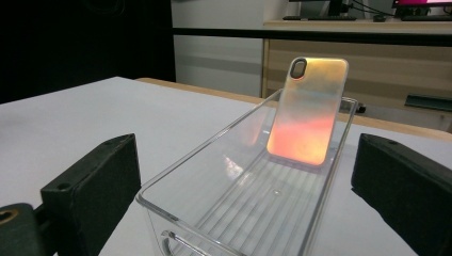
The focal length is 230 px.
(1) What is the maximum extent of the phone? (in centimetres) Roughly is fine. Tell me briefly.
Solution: Maybe 14 centimeters.
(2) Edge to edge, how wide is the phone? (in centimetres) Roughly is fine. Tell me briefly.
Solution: 7 centimeters
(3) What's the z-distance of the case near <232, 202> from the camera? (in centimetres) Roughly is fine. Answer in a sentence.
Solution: The case near <232, 202> sits about 23 centimeters away.
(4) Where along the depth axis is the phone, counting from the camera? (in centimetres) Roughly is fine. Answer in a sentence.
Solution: I'd estimate 29 centimeters.
